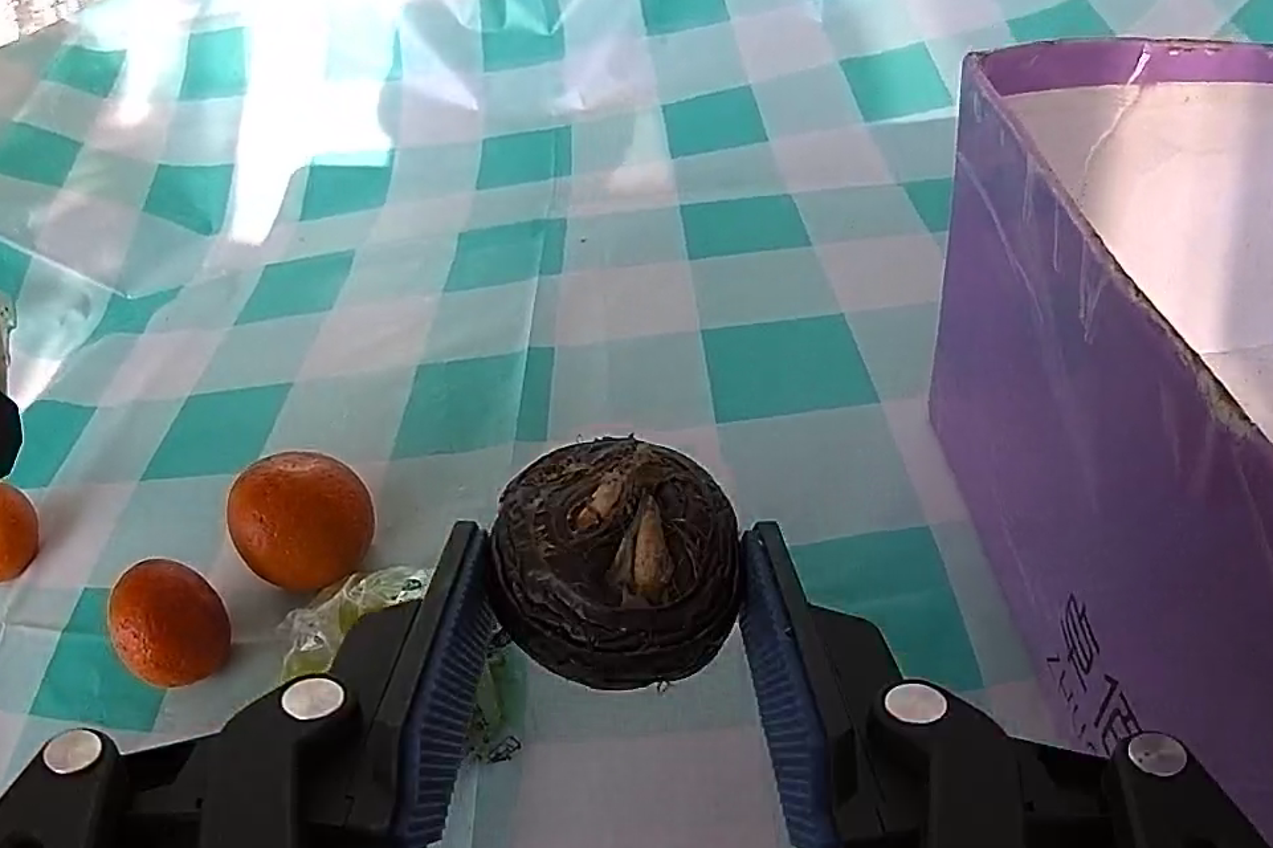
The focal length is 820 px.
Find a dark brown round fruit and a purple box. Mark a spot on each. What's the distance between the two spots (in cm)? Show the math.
Dark brown round fruit: pixel (615, 534), depth ≈ 10.9 cm
Purple box: pixel (1241, 284), depth ≈ 23.9 cm
Difference across the image ≈ 23.8 cm
Depth difference = 23.9 − 10.9 = 13.0 cm
Total distance = √(difference across the image² + depth difference²) = √(23.8² + 13.0²) = 27.1 cm
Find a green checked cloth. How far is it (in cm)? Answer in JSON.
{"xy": [439, 194], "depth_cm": 46.5}
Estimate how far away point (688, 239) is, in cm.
38.0
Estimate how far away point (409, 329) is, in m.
0.35
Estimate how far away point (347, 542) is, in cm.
21.9
